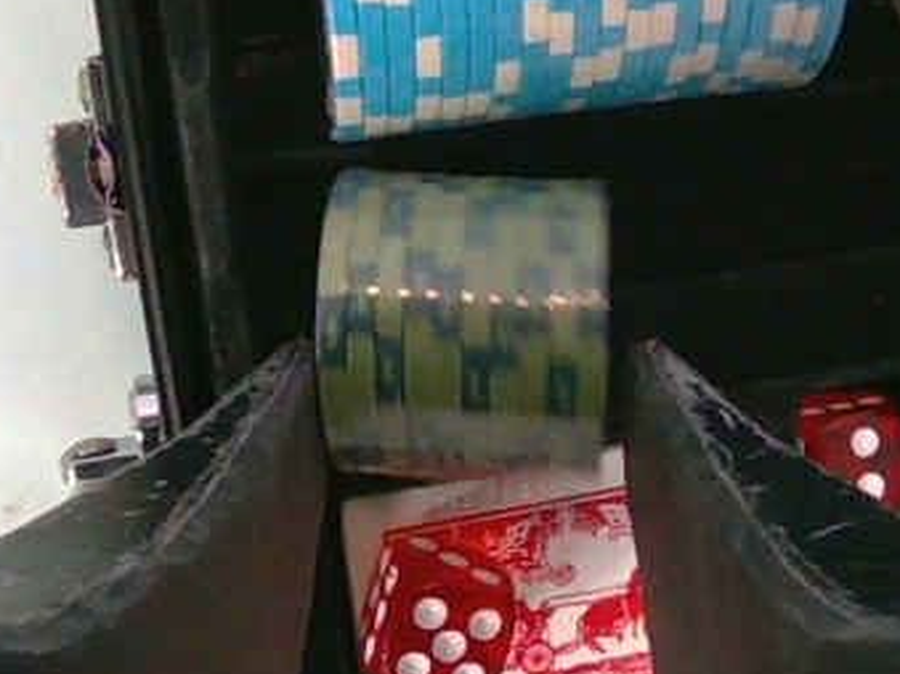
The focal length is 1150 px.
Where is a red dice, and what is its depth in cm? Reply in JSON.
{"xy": [444, 598], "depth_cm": 15.3}
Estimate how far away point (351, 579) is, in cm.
16.1
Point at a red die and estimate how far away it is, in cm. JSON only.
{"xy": [850, 417], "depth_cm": 17.8}
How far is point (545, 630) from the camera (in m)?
0.17
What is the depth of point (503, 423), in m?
0.14
